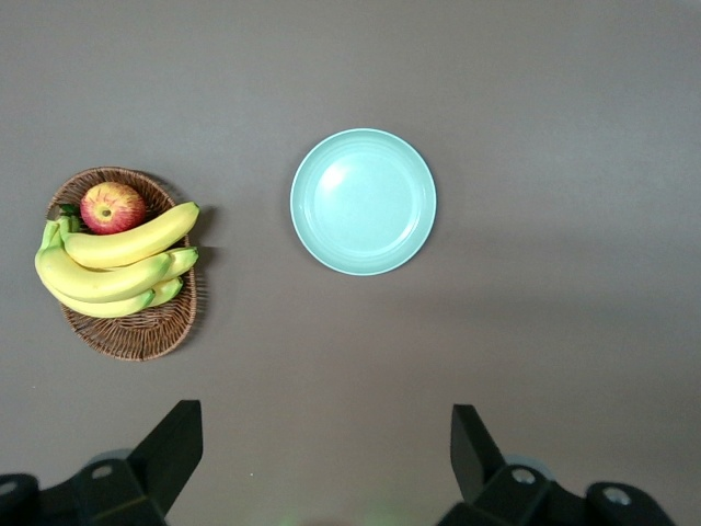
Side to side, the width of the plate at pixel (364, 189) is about 198 mm.
